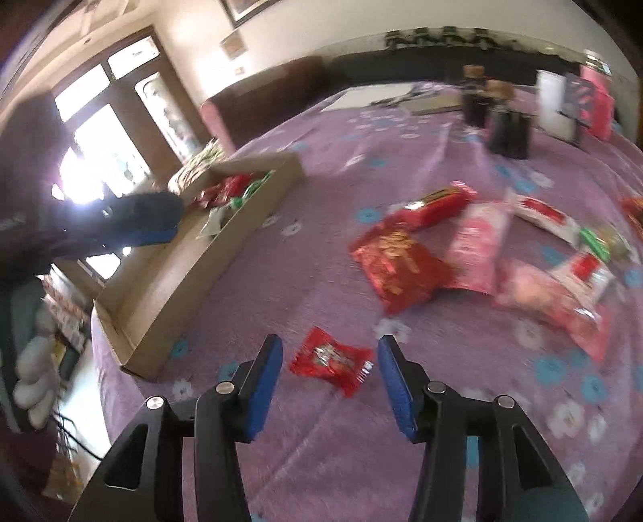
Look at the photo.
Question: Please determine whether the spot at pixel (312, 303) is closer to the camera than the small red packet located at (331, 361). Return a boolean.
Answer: false

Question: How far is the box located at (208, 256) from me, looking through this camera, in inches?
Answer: approx. 8.0in

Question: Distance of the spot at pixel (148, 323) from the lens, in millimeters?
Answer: approx. 227mm

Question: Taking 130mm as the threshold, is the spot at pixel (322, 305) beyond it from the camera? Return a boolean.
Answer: true

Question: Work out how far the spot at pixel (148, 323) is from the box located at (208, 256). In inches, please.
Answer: approx. 4.9in

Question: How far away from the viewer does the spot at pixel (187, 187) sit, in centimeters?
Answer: approx. 35.2cm

